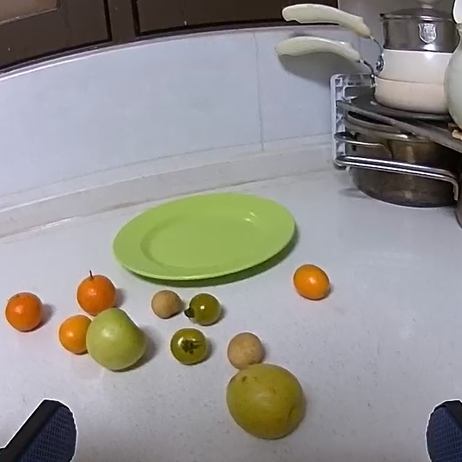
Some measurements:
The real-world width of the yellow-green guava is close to 52 millimeters.
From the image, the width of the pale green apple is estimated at 51 millimeters.
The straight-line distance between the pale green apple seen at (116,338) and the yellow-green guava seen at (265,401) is 134 millimeters.
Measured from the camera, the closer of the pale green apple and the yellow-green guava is the yellow-green guava.
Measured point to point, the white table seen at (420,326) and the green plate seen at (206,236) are 283 millimeters apart.
